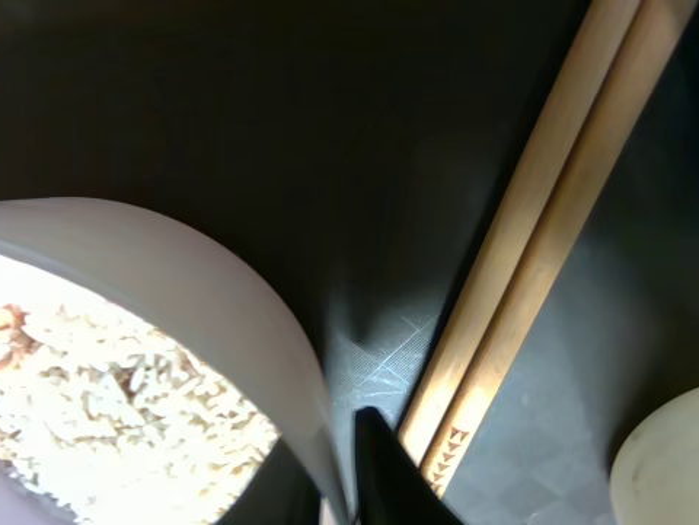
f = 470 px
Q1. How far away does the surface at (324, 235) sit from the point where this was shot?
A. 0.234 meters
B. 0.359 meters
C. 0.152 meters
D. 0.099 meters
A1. D

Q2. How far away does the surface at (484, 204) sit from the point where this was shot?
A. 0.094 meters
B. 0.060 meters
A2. A

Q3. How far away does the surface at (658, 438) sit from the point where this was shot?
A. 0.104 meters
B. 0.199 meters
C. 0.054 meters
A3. A

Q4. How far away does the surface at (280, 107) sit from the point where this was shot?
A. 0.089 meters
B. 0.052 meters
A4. A

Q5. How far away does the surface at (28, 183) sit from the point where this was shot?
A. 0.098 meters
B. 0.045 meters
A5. A

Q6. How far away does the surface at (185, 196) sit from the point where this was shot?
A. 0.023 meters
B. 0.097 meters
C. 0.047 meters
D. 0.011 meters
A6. B

